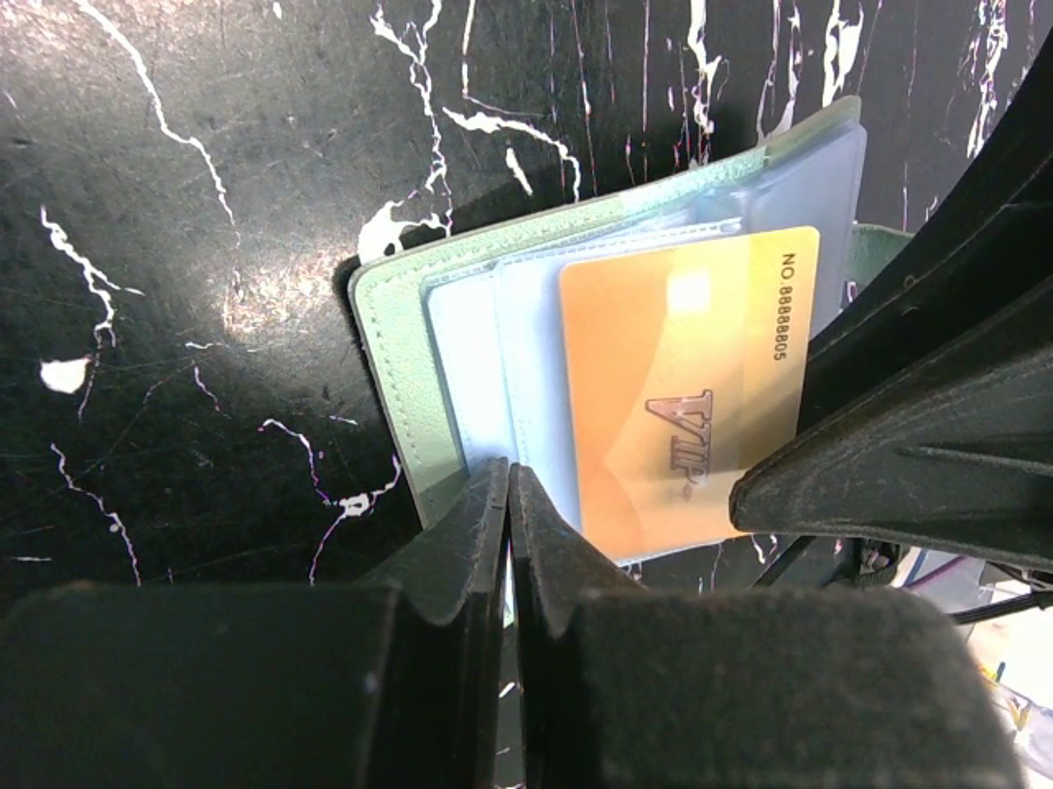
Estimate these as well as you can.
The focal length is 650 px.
How wide is the tan-orange credit card at [685, 337] from the gripper's point of view? A rough figure will do.
Answer:
0.05 metres
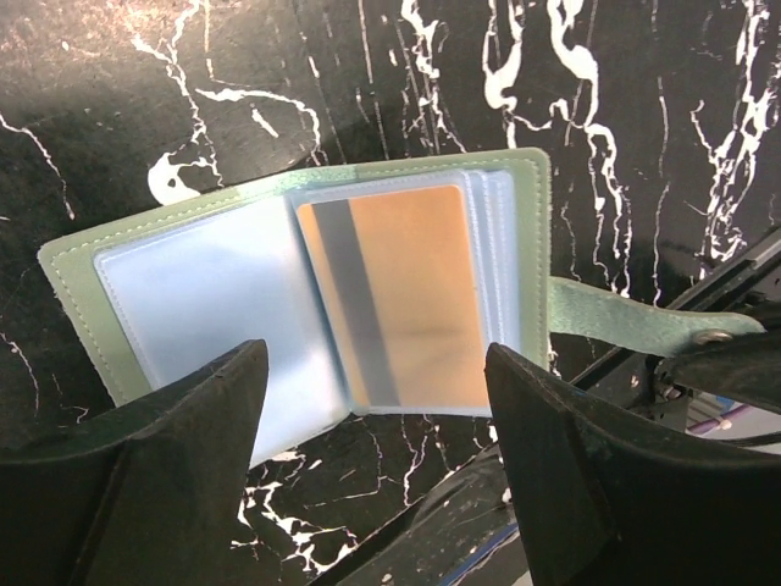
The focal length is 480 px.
How wide is the tan credit card at [392, 256] from the gripper's point of view? A rough figure will do.
Answer:
0.05 metres
